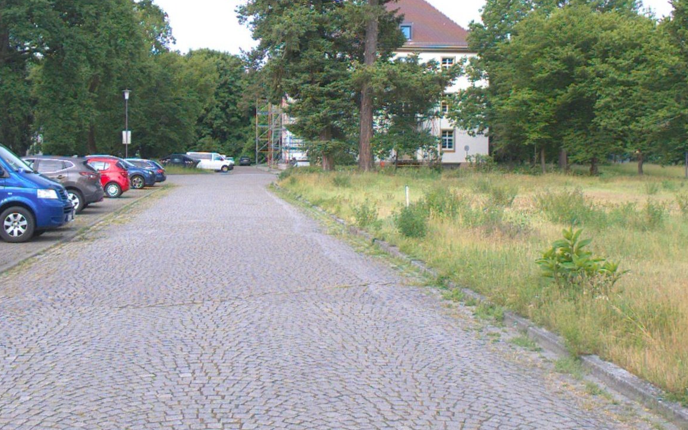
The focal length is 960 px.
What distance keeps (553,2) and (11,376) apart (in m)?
76.9

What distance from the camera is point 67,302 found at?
10231 millimetres

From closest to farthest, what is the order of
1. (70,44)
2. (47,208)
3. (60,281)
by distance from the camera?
(60,281) → (47,208) → (70,44)

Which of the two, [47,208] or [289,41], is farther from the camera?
[289,41]

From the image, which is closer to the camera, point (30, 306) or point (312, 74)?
point (30, 306)

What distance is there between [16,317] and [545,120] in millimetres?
57907

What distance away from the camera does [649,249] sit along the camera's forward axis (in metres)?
15.0

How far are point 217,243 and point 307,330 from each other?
8.78m

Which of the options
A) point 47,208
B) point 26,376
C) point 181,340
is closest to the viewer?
point 26,376

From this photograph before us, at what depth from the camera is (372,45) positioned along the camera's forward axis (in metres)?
59.5

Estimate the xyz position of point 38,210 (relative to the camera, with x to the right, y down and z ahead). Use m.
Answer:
(-5.83, -0.07, 18.03)

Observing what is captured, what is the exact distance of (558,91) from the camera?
206ft

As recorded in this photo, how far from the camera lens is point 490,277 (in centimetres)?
1136

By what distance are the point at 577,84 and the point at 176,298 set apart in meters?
54.9

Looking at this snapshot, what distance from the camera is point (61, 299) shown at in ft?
34.8

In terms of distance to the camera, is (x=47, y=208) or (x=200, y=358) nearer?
(x=200, y=358)

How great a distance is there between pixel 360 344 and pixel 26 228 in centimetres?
1182

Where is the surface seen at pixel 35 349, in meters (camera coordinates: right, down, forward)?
(-2.57, 1.07, 7.92)

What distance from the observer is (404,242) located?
53.9ft

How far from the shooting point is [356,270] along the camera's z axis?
13.6m

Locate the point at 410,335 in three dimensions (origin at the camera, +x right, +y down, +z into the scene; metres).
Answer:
(0.59, 1.02, 8.64)

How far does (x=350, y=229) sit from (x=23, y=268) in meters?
9.13

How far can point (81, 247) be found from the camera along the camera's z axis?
17237 millimetres
